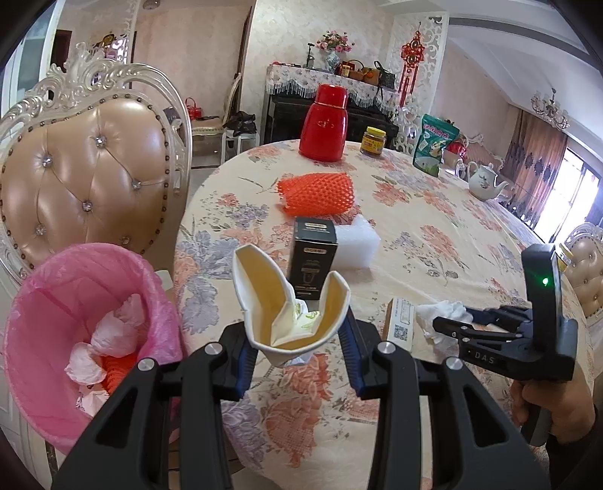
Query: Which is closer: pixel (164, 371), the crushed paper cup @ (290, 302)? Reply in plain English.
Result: The closer one is pixel (164, 371).
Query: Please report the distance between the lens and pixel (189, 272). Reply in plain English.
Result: That's 10.1 in.
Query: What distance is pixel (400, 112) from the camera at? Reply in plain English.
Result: It's about 90.7 in away.
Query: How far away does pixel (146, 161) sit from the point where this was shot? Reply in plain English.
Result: 15.0 in.
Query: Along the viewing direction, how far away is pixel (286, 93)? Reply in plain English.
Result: 77.7 in from the camera.
